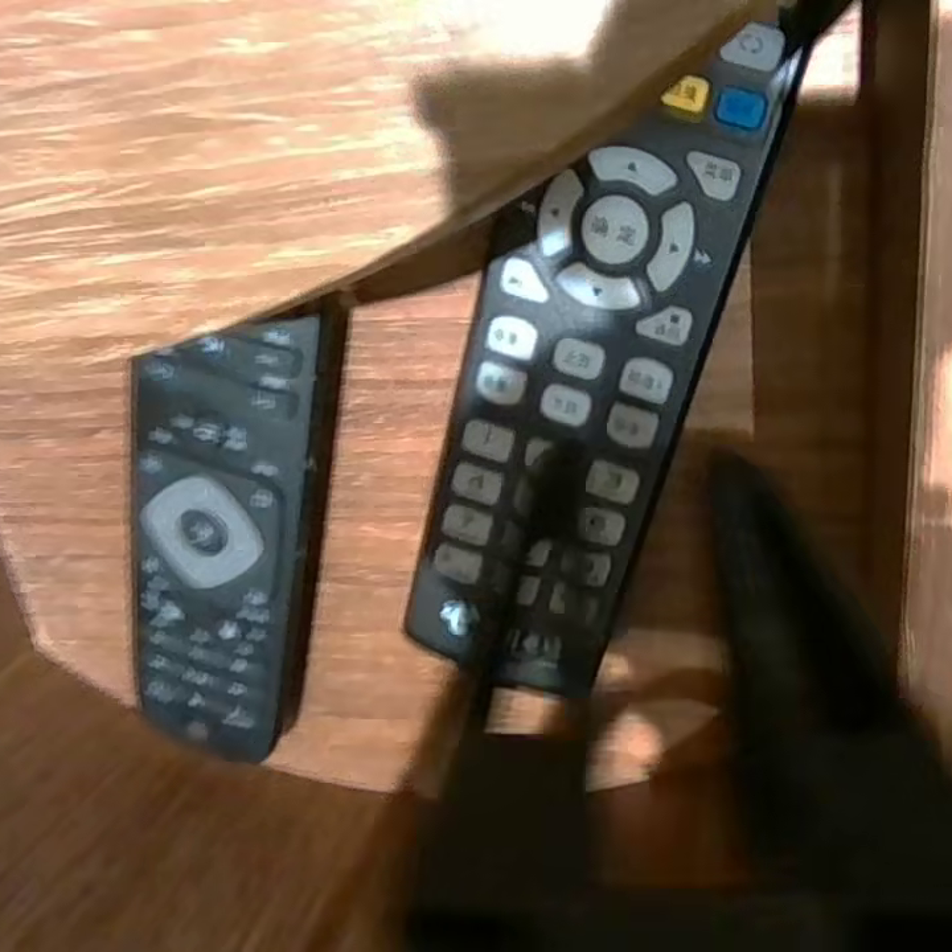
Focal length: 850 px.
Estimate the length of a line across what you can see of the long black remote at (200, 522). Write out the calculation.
Physical span ≈ 4.9 cm
Endpoints: (135, 516), (320, 534)
Span in pixels = √((320 - 135)² + (534 - 516)²) = 186 px
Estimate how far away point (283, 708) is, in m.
0.235
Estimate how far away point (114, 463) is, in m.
0.237
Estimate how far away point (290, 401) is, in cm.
19.6
